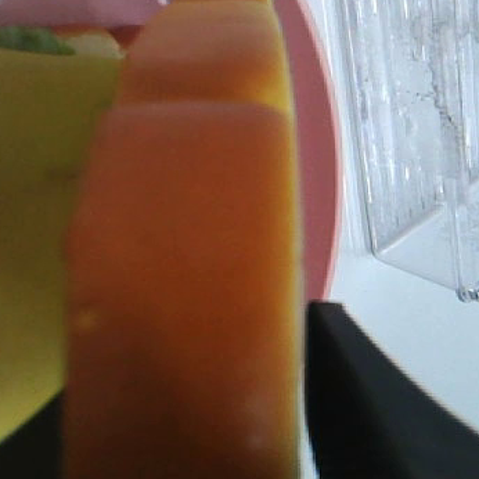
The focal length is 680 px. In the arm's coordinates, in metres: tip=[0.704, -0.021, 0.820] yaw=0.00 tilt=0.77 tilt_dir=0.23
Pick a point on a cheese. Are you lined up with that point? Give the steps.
Cheese: pixel (0, 219)
Going straight down, the gripper lands at: (6, 242)
Gap right in the picture: about -0.016 m
Gap up in the picture: about 0.016 m
Picture right, in the arm's axes = (cos(yaw), sin(yaw)) = (cos(0.00), sin(0.00)) = (1.000, 0.000)
Picture up, in the arm's axes = (-sin(yaw), cos(yaw)) = (0.000, 1.000)
Move = gap right * picture right + gap up * picture up = -0.016 * (1.000, 0.000) + 0.016 * (0.000, 1.000) = (-0.016, 0.016) m
New position = tip + move = (0.704, -0.021) + (-0.016, 0.016) = (0.688, -0.005) m
Distance to move = sqrt((-0.016)^2 + 0.016^2) = 0.023 m
Lined up (within 0.02 m)? 0.023 >= 0.02, so no
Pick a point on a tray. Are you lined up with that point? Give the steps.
Tray: pixel (456, 79)
Going straight down, the gripper lands at: (6, 242)
Gap right in the picture: about 0.236 m
Gap up in the picture: about 0.035 m
Picture right, in the arm's axes = (cos(yaw), sin(yaw)) = (cos(0.00), sin(0.00)) = (1.000, 0.000)
Picture up, in the arm's axes = (-sin(yaw), cos(yaw)) = (0.000, 1.000)
Move = gap right * picture right + gap up * picture up = 0.236 * (1.000, 0.000) + 0.035 * (0.000, 1.000) = (0.236, 0.035) m
New position = tip + move = (0.704, -0.021) + (0.236, 0.035) = (0.940, 0.014) m
Distance to move = sqrt(0.236^2 + 0.035^2) = 0.239 m
Lined up (within 0.02 m)? 0.239 >= 0.02, so no
